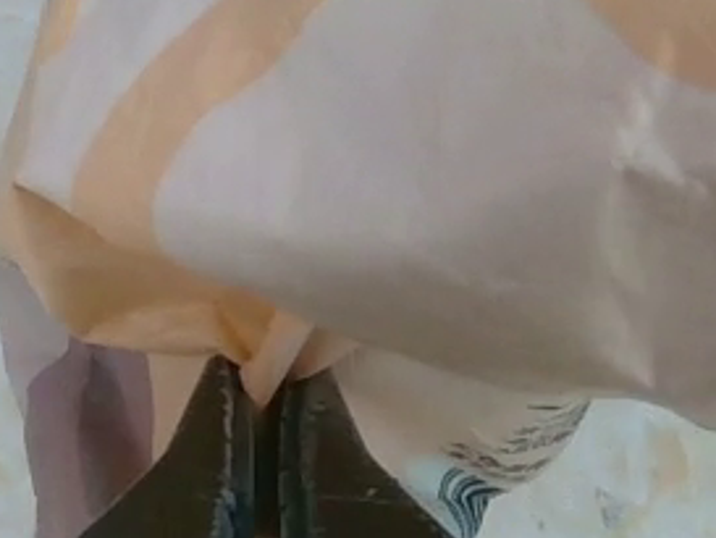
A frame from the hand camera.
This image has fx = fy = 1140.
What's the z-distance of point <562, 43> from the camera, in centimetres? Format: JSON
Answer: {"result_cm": 8.2}
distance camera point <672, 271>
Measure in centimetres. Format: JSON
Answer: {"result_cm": 8.2}
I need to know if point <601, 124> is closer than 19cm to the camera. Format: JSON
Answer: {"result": true}
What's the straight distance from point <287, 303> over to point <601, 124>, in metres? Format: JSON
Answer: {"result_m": 0.034}
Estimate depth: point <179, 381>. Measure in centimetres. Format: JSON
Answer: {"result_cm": 13.9}
